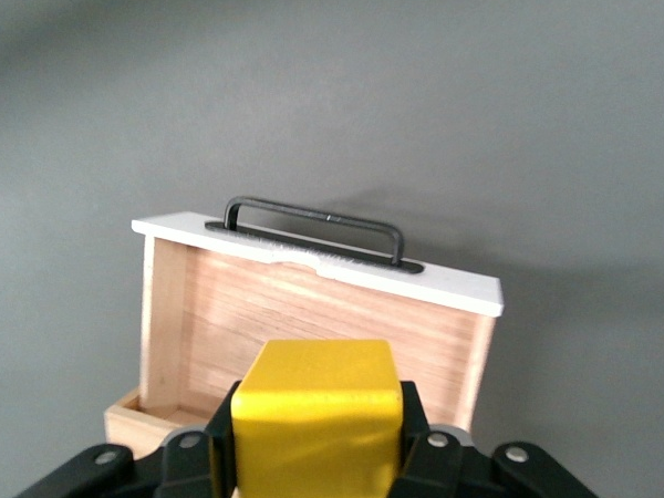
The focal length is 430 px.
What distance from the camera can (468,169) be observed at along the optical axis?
1.453 feet

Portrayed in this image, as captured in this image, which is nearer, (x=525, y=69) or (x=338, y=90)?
(x=525, y=69)

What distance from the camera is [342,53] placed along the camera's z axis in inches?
17.75

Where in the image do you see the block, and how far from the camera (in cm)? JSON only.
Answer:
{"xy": [314, 428], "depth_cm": 11.5}

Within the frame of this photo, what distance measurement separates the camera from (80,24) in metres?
0.535

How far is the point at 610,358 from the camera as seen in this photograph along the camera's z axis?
0.446 meters

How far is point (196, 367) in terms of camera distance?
18.61 inches

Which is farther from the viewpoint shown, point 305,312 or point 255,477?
point 305,312

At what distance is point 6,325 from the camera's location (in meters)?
0.703

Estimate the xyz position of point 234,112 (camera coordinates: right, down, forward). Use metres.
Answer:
(-0.114, -0.159, 0.504)

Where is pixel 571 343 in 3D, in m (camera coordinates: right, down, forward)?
(0.261, 0.103, 0.455)

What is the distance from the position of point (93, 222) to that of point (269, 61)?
0.344m

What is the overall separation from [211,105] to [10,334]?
1.733ft

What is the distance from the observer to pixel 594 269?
430mm

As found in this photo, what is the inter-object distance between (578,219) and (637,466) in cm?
29.7

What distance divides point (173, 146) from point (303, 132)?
175mm

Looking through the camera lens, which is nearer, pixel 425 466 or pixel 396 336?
pixel 425 466

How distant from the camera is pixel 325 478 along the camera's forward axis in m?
0.117
